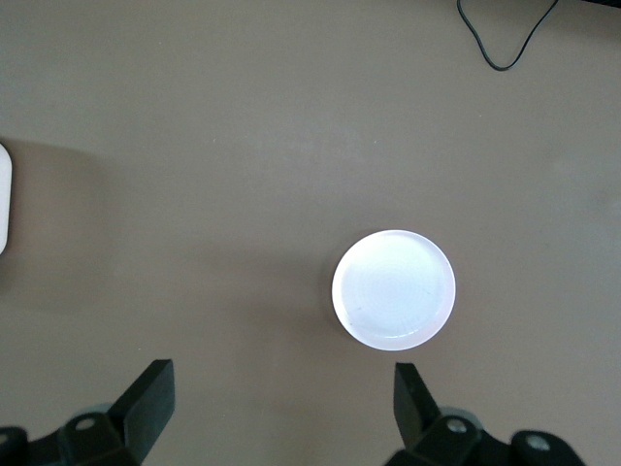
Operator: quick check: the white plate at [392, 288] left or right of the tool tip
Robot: I'd say right.
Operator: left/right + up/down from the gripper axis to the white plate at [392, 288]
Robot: Move the gripper 13.7 centimetres to the right and 7.2 centimetres down.
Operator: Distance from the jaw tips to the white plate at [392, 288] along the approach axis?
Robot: 40.8 centimetres from the fingertips.
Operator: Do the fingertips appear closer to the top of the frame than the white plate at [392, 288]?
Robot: No.
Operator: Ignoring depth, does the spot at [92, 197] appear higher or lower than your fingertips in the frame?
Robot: In the frame, the spot at [92, 197] appears higher than the fingertips.
